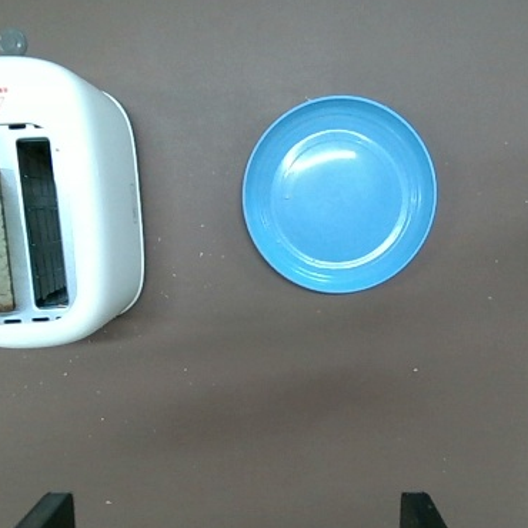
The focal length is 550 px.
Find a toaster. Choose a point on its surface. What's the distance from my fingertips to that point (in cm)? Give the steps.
Where the fingertips would meet: at (239, 504), depth ~ 16.4 cm
Toaster: at (17, 114), depth ~ 40.5 cm
Forward = object depth - fingertip depth = 40.5 - 16.4 = 24.1 cm
Right of the fingertips ~ -17.9 cm
Down from the fingertips ~ -19.6 cm
Straight-line distance = sqrt(forward**2 + right**2 + down**2) = sqrt(24.1**2 + (-17.9)**2 + (-19.6)**2) = 35.9 cm
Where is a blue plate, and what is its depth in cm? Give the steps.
Pixel: (341, 189)
Edges: (339, 97), (339, 291)
Size in pixels = 291 - 97 = 194 px
Real size ~ 19.6 cm
Depth = focal length * real size / size in pixels = 550 * 19.6 / 194 = 55.6 cm
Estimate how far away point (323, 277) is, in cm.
58.5
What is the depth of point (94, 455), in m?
0.62
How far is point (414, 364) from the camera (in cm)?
62.2
